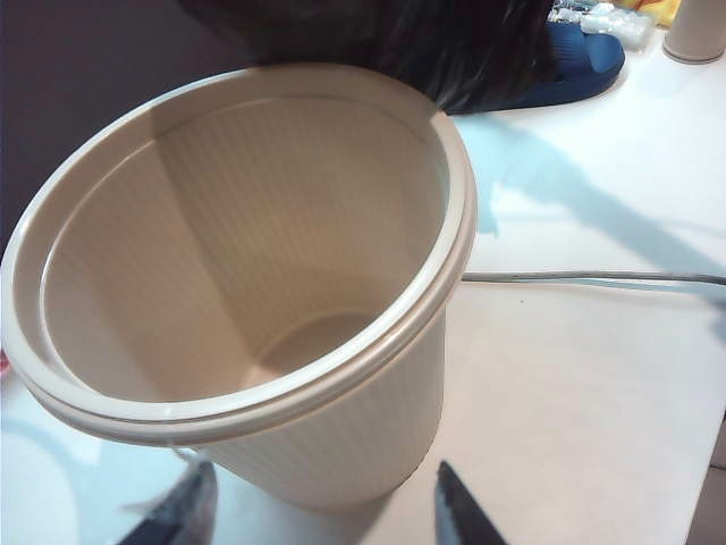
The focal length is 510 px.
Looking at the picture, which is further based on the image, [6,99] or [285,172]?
[6,99]

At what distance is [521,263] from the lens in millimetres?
531

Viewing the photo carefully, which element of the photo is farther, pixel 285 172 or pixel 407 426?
pixel 285 172

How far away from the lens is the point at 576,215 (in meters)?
0.557

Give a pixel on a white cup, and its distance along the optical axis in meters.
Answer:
(694, 27), 0.649 meters

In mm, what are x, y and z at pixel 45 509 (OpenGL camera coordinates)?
(-291, -209, -458)

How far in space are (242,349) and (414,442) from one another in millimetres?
187

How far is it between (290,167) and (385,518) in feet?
0.923

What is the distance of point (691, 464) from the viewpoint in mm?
393

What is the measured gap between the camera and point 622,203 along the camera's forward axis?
0.555 meters

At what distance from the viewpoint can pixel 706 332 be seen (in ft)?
1.489

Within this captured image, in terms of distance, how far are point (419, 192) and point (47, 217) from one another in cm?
21.7

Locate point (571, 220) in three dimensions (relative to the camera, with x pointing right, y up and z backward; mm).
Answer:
(213, 57, -554)

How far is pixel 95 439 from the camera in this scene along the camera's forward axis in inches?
19.35

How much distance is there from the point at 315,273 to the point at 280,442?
0.769ft

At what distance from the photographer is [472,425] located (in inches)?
17.30

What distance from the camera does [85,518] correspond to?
448 millimetres

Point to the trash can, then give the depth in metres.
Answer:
(251,261), 0.431 metres

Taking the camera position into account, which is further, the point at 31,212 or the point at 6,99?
the point at 6,99
